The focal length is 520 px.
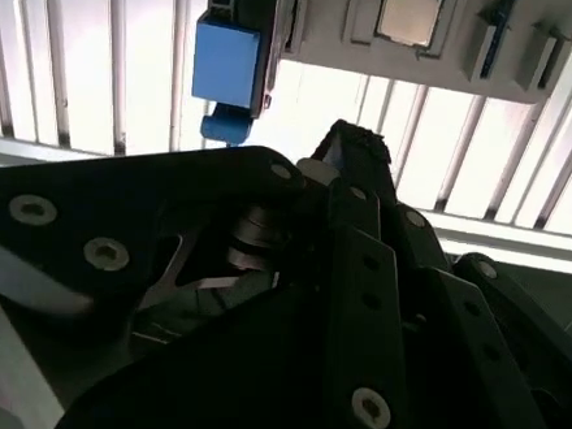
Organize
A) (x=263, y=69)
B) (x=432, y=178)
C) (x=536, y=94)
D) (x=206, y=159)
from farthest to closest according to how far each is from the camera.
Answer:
(x=432, y=178) → (x=536, y=94) → (x=263, y=69) → (x=206, y=159)

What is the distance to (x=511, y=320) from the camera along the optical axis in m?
0.106

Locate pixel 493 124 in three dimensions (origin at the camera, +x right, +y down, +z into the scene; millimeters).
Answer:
(142, -62, 342)

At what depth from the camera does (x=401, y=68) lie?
31.6 centimetres

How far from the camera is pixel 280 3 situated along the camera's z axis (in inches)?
6.44

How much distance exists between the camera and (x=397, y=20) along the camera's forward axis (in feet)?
0.956

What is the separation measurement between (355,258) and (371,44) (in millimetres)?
239

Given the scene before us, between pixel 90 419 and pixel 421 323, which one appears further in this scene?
pixel 421 323

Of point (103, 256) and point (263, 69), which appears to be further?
point (263, 69)

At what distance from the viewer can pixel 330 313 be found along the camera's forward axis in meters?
0.077

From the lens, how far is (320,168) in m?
0.134

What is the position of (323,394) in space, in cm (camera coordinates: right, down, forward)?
(0.5, 2.2, 6.5)

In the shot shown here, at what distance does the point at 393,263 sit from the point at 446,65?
0.250 metres

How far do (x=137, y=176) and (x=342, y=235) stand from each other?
3.8 cm

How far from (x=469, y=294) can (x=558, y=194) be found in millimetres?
322

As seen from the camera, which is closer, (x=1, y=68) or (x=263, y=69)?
(x=263, y=69)

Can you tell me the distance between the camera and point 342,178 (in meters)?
0.122

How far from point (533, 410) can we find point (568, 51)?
10.64 inches

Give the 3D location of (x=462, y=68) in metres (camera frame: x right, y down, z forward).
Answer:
(0.109, -0.091, 0.309)

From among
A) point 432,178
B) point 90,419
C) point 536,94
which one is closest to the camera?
point 90,419

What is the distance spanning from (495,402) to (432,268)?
34 mm

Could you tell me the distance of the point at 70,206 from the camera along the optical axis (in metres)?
0.080

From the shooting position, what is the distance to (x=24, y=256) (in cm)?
6.9
